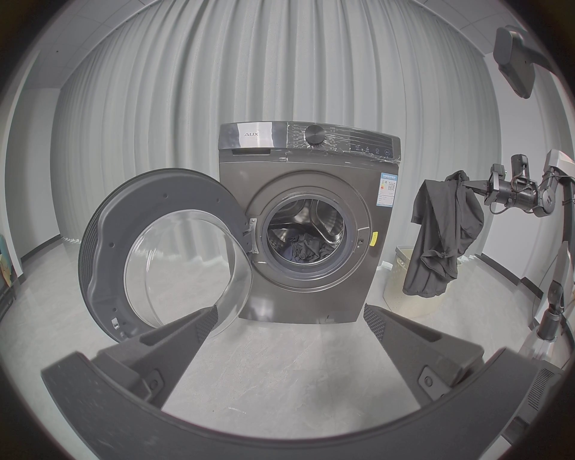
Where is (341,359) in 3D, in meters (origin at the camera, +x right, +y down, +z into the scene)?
(0.224, 0.543, 0.510)

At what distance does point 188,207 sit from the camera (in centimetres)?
28.9

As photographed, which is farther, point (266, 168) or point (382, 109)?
point (382, 109)

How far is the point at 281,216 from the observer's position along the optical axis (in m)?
0.795

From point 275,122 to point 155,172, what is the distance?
1.124 feet

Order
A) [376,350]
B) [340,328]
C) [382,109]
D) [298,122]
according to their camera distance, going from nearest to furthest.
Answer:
1. [298,122]
2. [376,350]
3. [340,328]
4. [382,109]

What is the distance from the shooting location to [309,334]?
63.4cm

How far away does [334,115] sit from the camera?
0.814 meters

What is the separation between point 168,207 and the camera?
9.77 inches

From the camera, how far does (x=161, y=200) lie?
0.234 meters

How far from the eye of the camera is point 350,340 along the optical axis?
0.593 m

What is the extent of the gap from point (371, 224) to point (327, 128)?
34.3 cm

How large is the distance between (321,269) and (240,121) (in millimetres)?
964

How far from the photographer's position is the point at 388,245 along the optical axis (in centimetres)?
115.2

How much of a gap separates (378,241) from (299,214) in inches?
15.91

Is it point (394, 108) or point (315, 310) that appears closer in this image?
point (315, 310)

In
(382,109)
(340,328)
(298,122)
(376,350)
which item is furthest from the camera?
(382,109)

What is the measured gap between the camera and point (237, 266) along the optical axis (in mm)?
402

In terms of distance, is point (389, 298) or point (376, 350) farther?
point (389, 298)

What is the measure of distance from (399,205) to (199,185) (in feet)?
4.239

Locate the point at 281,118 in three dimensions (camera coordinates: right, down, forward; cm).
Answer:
(-3.8, -65.9, 79.7)

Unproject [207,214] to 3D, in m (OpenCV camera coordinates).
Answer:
(-0.185, -0.034, 0.334)

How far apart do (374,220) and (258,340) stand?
687 mm
